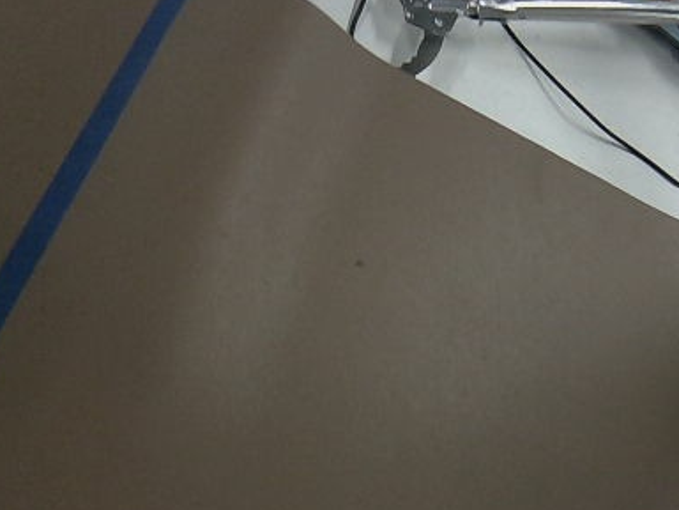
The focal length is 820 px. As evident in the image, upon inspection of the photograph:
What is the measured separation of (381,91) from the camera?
0.405 m

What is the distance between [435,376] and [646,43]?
46.6 cm

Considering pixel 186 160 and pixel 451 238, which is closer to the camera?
pixel 186 160

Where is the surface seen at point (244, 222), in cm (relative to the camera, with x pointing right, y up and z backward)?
(-3.9, 1.3, -34.6)

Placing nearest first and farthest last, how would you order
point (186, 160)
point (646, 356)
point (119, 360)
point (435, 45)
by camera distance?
point (119, 360), point (186, 160), point (646, 356), point (435, 45)

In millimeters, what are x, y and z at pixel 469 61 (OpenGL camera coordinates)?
(94, 140, -596)

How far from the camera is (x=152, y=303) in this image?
31.6cm

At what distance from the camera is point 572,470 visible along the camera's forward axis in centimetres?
35.5

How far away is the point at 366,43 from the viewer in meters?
0.561

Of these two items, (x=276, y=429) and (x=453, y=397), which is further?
(x=453, y=397)

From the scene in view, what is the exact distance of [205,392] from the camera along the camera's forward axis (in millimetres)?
309

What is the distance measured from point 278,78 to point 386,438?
6.72 inches

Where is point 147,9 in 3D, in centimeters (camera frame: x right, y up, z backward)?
(-8.4, 10.7, -37.2)

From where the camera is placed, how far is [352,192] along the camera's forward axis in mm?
373

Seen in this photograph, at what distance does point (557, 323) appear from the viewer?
1.272 feet

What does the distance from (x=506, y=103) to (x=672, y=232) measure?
7.43 inches

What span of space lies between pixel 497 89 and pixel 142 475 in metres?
0.409

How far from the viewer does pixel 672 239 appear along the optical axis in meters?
0.443

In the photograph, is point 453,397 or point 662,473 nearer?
point 453,397

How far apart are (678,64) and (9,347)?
60.4cm

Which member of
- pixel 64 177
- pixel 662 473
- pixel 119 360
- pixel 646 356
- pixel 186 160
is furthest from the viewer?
pixel 646 356

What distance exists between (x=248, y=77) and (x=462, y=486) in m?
0.202

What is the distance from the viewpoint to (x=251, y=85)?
0.376m
